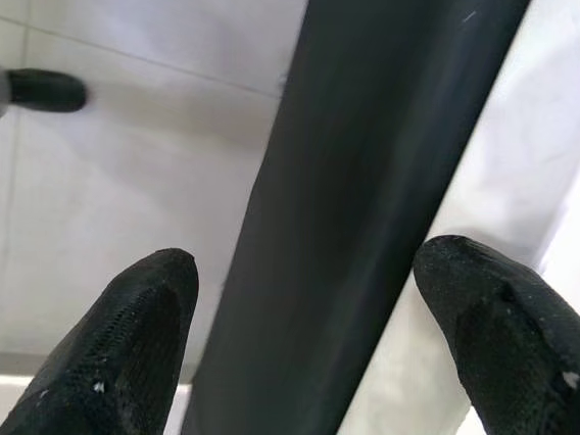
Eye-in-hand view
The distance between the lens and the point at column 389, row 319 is 0.120 meters.
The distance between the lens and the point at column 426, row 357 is 0.107 meters.
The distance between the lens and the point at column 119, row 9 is 0.583 meters.
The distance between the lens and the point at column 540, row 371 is 0.064 meters.
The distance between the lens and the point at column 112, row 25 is 0.587 meters.
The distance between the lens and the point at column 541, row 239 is 0.091 meters.
